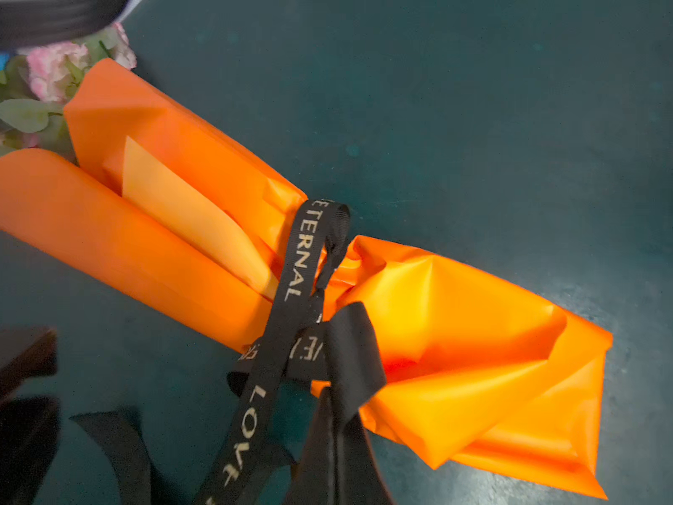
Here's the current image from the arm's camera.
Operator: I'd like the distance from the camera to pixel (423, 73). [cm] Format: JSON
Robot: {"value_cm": 27.8}
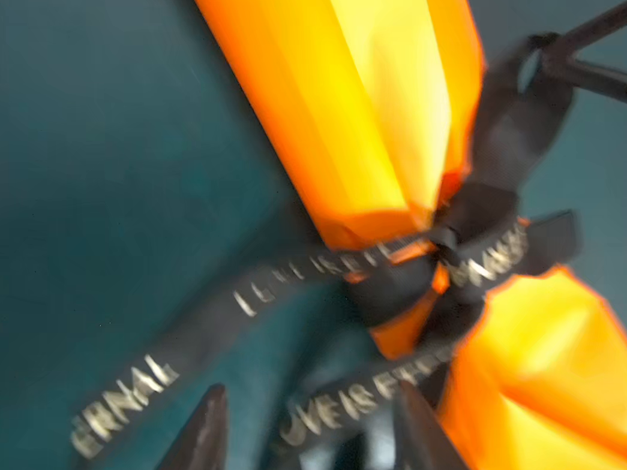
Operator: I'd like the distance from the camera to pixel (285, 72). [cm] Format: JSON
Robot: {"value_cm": 18.8}
